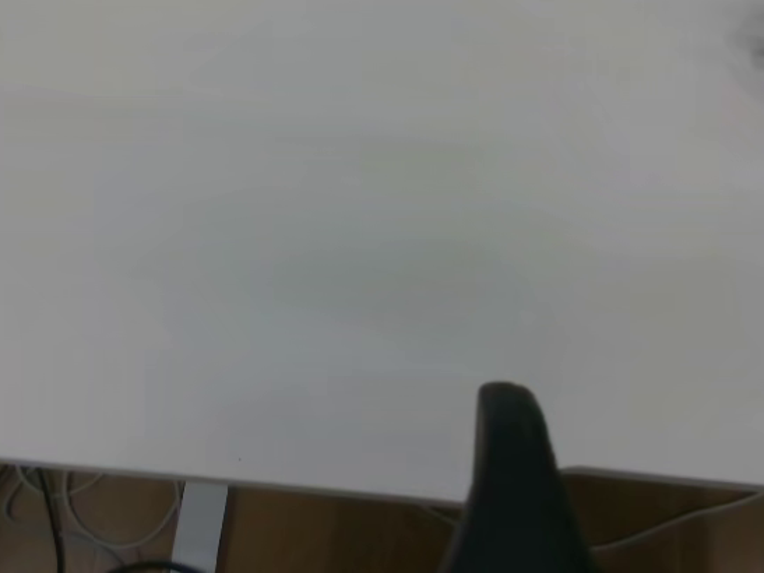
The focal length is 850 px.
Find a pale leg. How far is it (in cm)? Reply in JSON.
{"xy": [201, 523], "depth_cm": 149.9}
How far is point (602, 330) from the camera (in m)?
0.491
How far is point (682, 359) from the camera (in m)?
0.484
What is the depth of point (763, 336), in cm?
49.2
